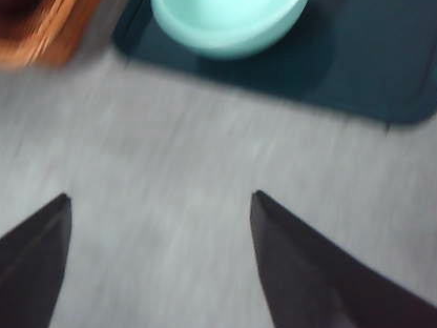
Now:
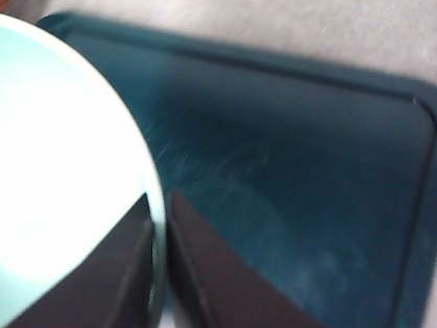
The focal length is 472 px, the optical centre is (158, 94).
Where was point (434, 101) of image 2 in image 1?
out of view
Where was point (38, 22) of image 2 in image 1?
out of view
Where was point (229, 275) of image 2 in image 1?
on the gripper
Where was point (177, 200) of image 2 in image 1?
on the gripper
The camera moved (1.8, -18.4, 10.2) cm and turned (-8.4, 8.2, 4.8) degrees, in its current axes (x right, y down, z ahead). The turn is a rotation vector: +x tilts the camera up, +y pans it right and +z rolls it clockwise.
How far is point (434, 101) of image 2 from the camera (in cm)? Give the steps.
In image 1: out of view, so can't triangulate
Estimated depth ≈ 24.1 cm
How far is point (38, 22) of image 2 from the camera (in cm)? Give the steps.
In image 1: out of view, so can't triangulate
Estimated depth ≈ 33.2 cm
